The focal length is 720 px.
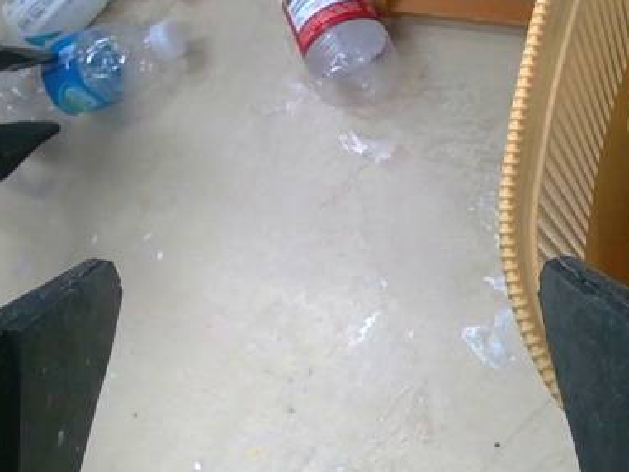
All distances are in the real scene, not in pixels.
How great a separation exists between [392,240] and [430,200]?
38 millimetres

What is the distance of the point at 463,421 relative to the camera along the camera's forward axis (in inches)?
17.94

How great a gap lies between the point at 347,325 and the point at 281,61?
22.2 cm

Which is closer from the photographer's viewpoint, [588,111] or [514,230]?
[514,230]

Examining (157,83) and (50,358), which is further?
(157,83)

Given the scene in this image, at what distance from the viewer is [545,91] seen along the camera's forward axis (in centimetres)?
18.3

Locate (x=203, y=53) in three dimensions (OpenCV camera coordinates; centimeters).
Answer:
(-9.5, -15.8, 61.0)

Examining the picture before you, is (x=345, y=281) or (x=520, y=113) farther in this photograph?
(x=345, y=281)

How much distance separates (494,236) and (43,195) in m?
0.41

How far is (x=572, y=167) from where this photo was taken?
8.40 inches

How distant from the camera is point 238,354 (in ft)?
1.75

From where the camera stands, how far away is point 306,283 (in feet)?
1.72

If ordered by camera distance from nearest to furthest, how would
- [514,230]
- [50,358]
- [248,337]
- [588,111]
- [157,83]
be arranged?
[50,358], [514,230], [588,111], [248,337], [157,83]

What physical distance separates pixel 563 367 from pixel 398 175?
0.38 meters

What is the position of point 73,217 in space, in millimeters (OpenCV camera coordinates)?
(-210, -17, 630)

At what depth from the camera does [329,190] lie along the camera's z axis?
53.1cm

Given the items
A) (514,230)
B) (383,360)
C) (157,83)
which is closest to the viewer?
(514,230)

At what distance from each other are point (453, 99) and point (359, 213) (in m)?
0.11

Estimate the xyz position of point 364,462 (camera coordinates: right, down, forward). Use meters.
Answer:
(0.033, 0.148, 0.476)

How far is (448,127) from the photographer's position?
0.50 meters

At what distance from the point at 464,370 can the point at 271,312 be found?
0.484 ft

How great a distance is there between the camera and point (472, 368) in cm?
46.0

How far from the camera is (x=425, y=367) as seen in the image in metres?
0.47
